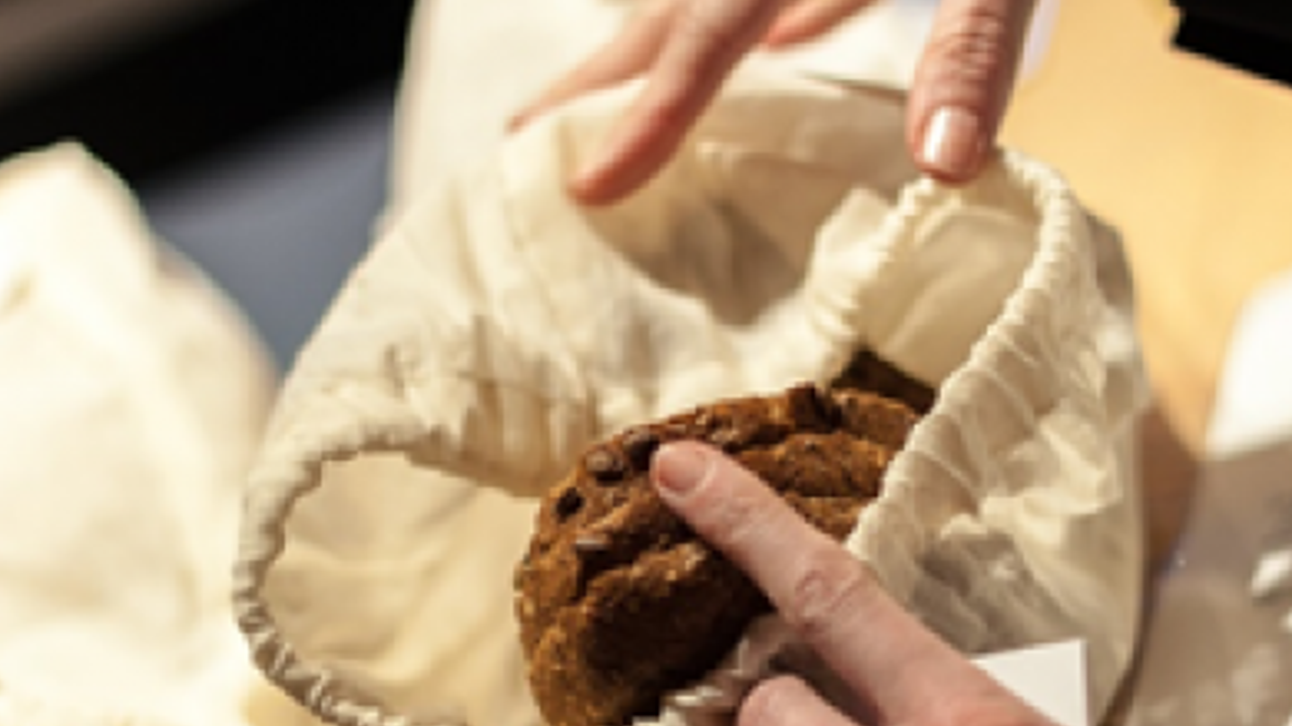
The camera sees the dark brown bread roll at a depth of 23.9 in.
